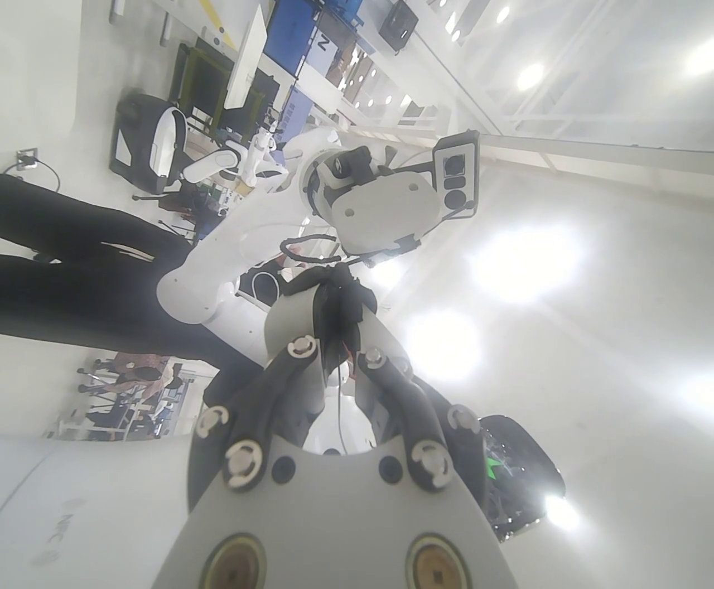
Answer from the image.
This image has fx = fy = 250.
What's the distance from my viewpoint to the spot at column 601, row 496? 3371 mm.
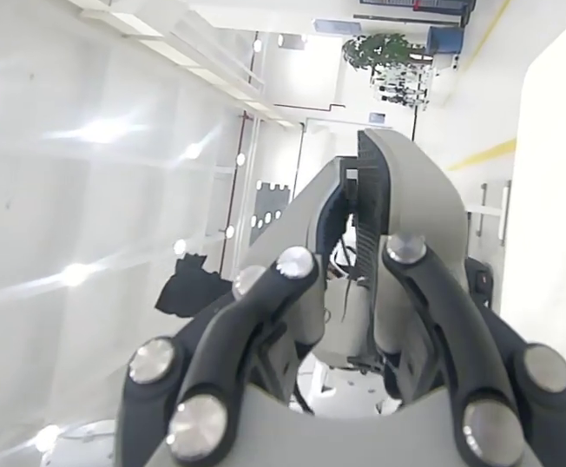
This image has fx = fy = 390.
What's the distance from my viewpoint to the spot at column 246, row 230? 8079 mm.
